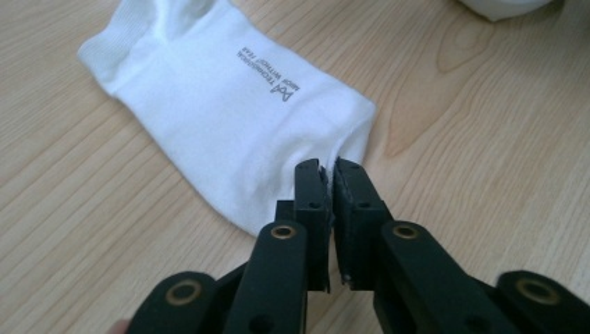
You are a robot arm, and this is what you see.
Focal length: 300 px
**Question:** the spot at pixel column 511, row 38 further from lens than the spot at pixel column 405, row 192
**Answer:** yes

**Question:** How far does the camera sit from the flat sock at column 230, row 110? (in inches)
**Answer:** approx. 5.2 in

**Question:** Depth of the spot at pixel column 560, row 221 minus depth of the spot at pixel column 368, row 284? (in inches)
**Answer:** approx. 1.4 in

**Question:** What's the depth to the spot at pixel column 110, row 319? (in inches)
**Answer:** approx. 4.3 in

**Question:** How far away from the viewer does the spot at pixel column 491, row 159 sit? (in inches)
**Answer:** approx. 5.0 in

